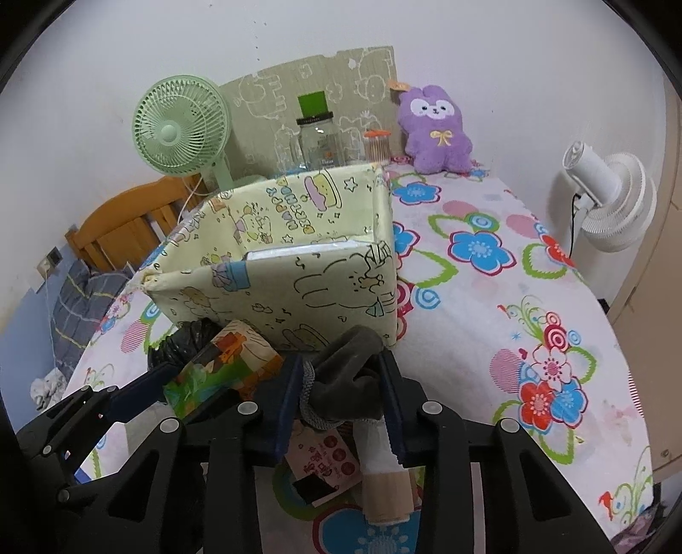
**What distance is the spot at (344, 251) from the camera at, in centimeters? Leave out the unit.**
13.7

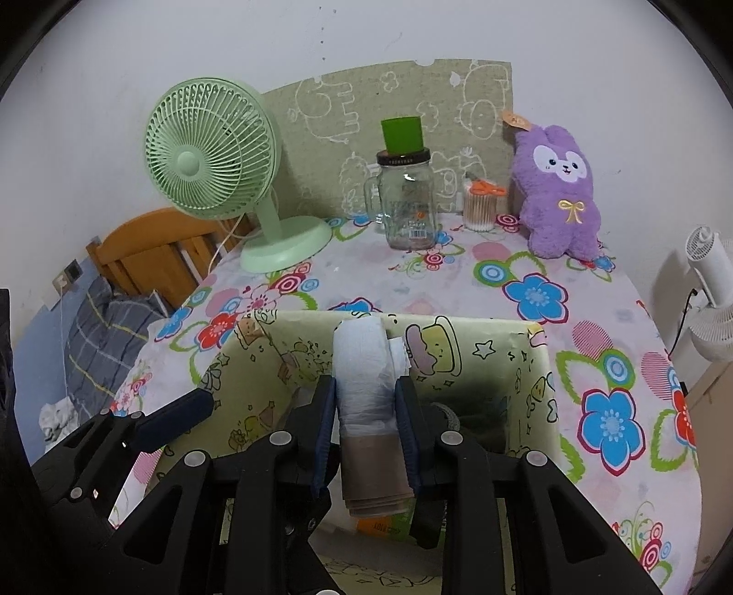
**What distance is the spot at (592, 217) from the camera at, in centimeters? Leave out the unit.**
28.5

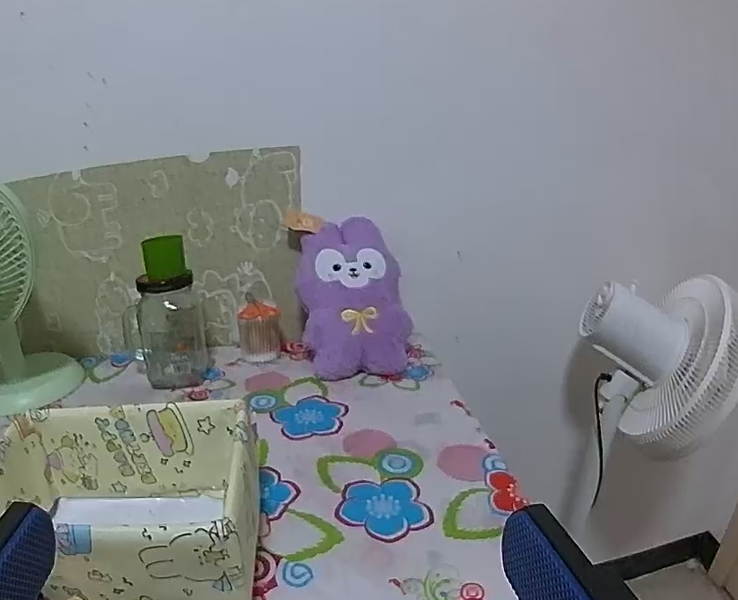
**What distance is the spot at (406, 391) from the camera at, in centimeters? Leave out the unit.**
63.5

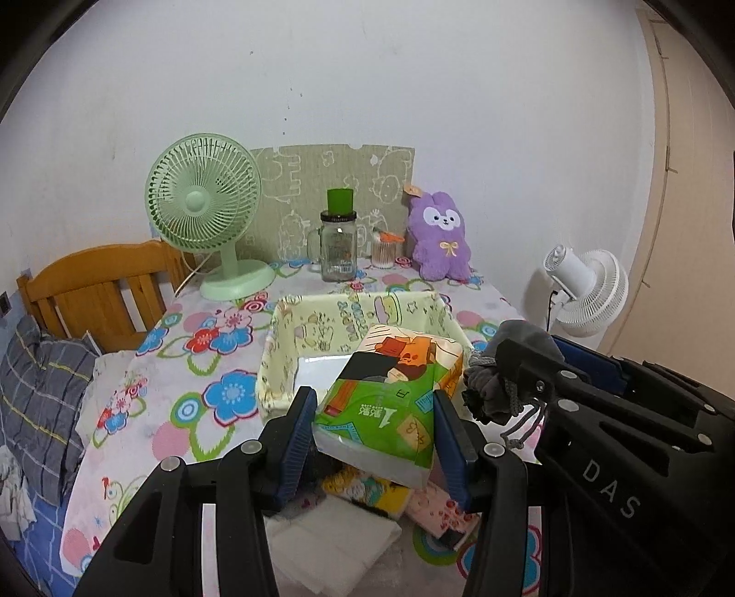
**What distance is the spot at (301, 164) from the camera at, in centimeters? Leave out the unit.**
56.0

